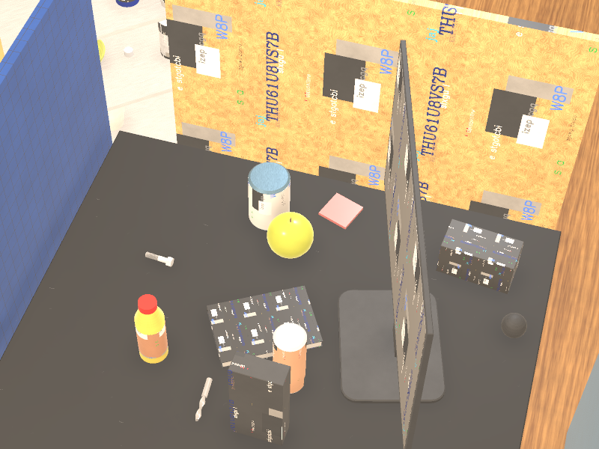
1. When you look at this photo, can you tell me which of the two, pixel [593, 268] or the box @ [479, 256], is positioned farther away from the camera that took it?
Pixel [593, 268]
2. When you look at this photo, can you tell me which of the two, pixel [409, 420] or pixel [261, 302], is positioned farther away from the camera that took it?
Pixel [261, 302]
3. Any idea how far the bottle @ [150, 330] is from the box @ [479, 256], in centimeters?
About 57 cm
